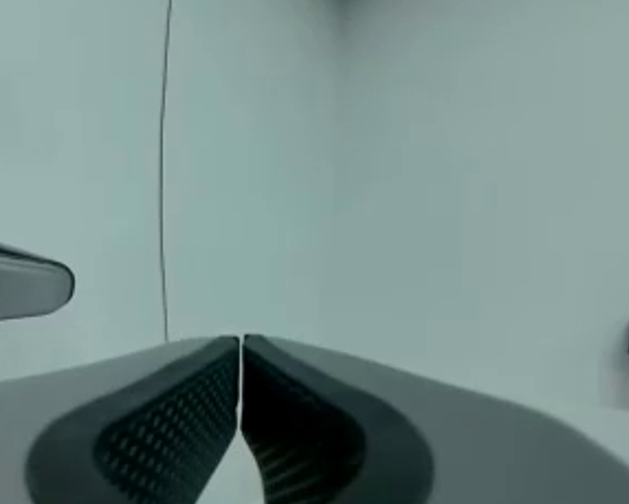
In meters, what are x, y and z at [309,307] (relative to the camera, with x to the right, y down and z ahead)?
(-0.020, 0.227, 1.399)

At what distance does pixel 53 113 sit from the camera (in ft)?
2.059

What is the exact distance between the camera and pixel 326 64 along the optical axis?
1.374 m

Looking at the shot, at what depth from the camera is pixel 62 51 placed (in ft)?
1.991

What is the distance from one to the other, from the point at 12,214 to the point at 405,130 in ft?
4.312

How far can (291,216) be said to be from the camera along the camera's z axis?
4.188 ft

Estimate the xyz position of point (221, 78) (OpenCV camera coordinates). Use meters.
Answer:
(-0.305, -0.582, 0.981)

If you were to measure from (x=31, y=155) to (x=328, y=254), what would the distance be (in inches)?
45.46

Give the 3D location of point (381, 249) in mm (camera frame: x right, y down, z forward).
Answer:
(254, -5, 1286)

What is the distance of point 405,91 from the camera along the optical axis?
1.228 metres

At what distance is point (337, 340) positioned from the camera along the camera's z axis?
1395mm

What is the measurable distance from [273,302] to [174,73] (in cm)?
87.6

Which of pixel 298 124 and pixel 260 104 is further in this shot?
pixel 298 124

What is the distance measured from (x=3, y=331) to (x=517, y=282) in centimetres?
138.0

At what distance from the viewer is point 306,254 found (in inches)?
53.55

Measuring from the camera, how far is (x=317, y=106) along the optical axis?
1347 millimetres

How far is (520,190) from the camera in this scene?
948 mm

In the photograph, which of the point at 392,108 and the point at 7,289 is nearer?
the point at 7,289

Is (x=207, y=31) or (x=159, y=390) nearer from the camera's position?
(x=159, y=390)

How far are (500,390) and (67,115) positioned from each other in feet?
4.718

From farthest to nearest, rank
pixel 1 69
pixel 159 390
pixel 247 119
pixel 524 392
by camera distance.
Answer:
pixel 247 119, pixel 524 392, pixel 1 69, pixel 159 390

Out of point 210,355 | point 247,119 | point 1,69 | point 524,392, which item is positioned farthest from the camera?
point 247,119

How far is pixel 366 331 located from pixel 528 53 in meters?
1.119
